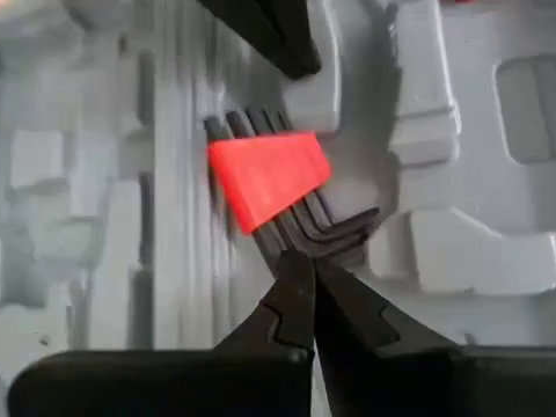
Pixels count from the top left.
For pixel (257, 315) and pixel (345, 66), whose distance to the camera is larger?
pixel (345, 66)
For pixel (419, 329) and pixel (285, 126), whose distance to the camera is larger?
pixel (285, 126)
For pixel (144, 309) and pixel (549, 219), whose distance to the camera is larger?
pixel (144, 309)
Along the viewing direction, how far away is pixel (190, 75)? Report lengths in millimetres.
150
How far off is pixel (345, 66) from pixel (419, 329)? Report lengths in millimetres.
114
